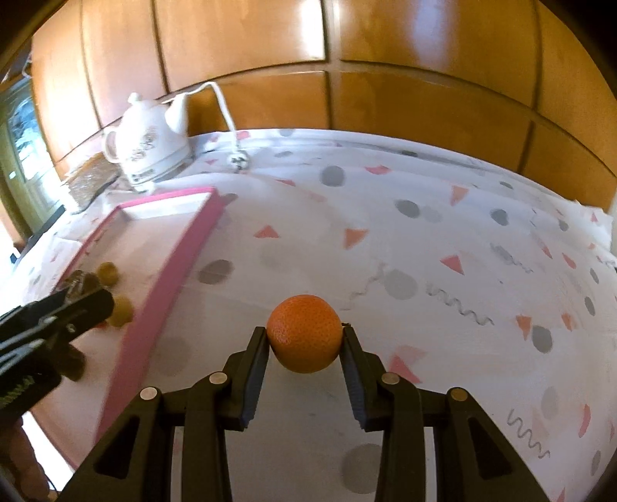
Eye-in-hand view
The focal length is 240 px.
Between the orange near (305, 338) and the tray near (177, 255), how far is it in cm?
Answer: 13.8cm
Depth of point (478, 219) from the viewer in cm?
Answer: 23.3cm
Find the distance between point (199, 268) and the patterned tablecloth near (424, 239). (Unit: cm)
Answer: 21.9cm
How far away from the viewer does the orange near (305, 338) sit in cm?
Answer: 10.1cm
Camera distance of the patterned tablecloth near (424, 239) in cm?
Answer: 21.5cm
What's the z-distance of the tray near (177, 255) from the camera in cm?
Answer: 17.9cm
What's the z-distance of point (199, 268) from the camera in cm?
Answer: 20.1cm
